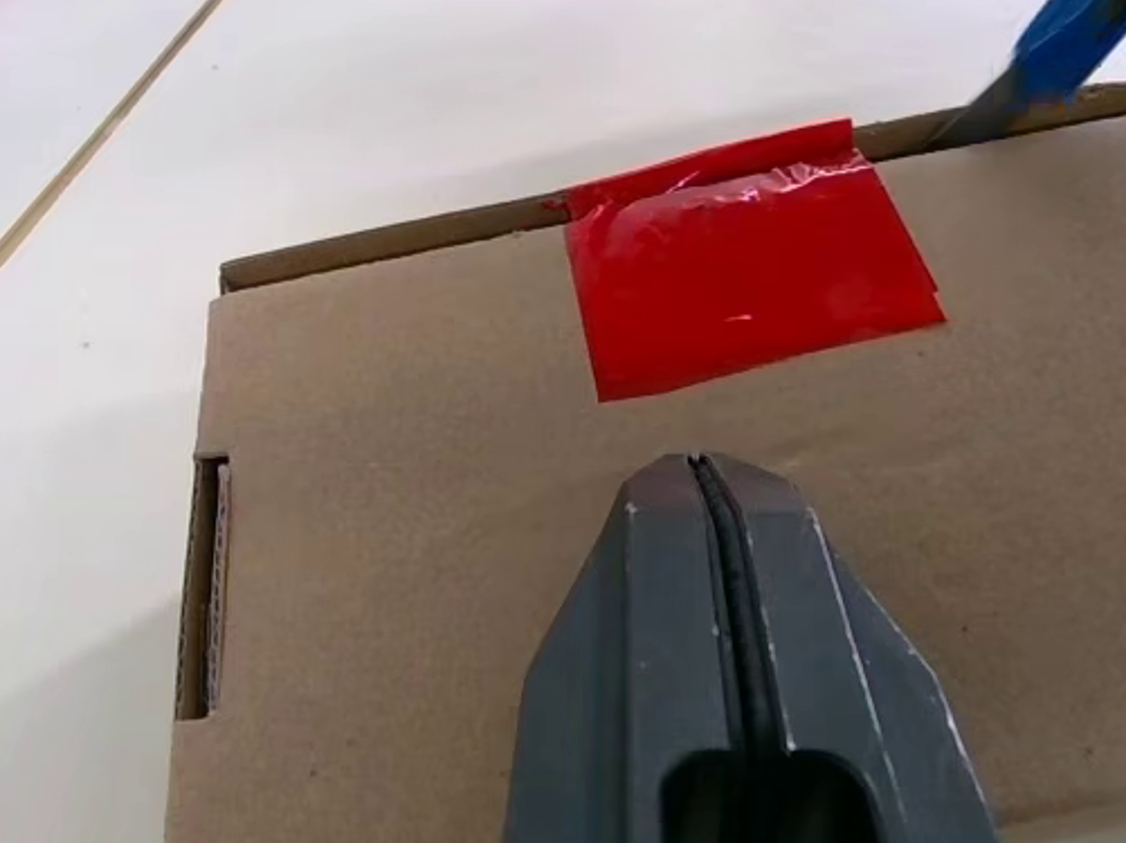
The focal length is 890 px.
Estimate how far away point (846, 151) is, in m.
0.132
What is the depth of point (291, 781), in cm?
9.1
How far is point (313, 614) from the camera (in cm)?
10.2
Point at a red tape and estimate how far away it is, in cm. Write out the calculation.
Position in the image: (745, 259)
Edges: (578, 297), (901, 217)
Apparent size = sqrt((901 - 578)^2 + (297 - 217)^2) = 333 px
Actual size ≈ 4.7 cm
Depth = focal length * actual size / apparent size = 890 * 4.7 / 333 = 12.6 cm
